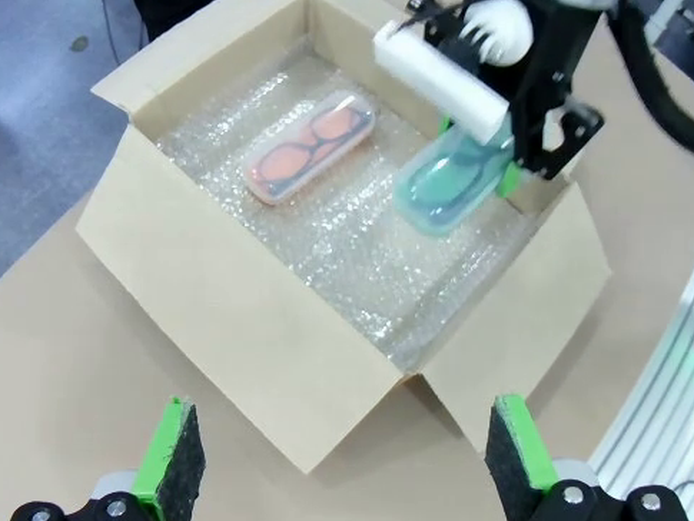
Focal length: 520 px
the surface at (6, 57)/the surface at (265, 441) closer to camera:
The surface at (265, 441).
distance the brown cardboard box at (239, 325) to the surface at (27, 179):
1.49 m.
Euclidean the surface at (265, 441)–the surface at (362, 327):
0.14 m.
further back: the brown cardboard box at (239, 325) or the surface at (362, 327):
The surface at (362, 327).
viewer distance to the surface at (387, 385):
0.39 m.
